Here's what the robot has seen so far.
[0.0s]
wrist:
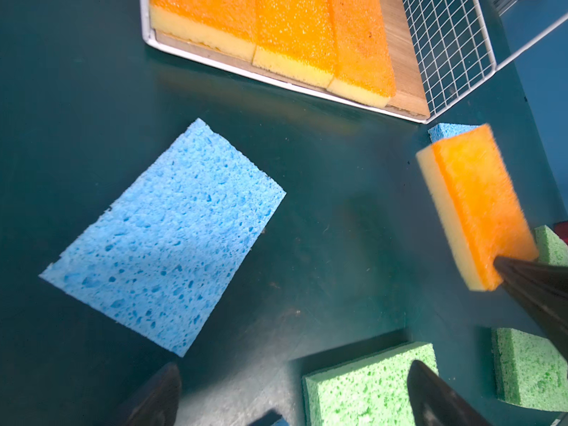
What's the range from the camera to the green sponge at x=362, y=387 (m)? 0.153
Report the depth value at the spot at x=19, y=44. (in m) 0.154
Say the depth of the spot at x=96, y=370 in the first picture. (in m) 0.119
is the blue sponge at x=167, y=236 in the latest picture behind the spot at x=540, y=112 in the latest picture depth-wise No
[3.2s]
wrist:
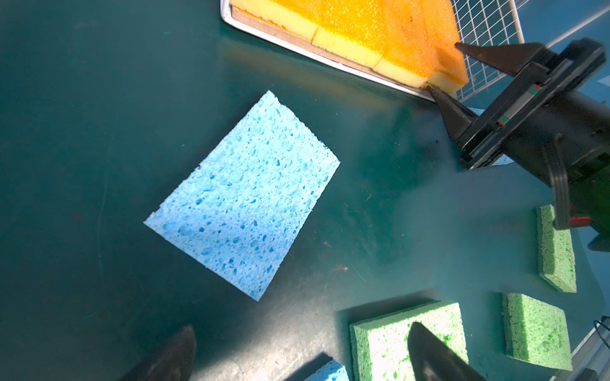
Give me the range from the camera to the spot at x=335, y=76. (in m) 0.212
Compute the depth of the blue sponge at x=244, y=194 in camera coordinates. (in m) 0.137
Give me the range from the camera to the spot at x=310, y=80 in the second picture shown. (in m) 0.197
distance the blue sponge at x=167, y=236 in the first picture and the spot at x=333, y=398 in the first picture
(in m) 0.138
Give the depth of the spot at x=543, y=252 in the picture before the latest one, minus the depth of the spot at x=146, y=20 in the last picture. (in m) 0.185
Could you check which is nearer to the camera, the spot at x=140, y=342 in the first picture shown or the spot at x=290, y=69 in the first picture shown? spot at x=140, y=342 in the first picture shown
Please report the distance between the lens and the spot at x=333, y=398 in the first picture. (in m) 0.142
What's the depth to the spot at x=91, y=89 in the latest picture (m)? 0.124
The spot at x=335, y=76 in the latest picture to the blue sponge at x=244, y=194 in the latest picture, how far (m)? 0.155
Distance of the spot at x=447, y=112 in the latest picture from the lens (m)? 0.223
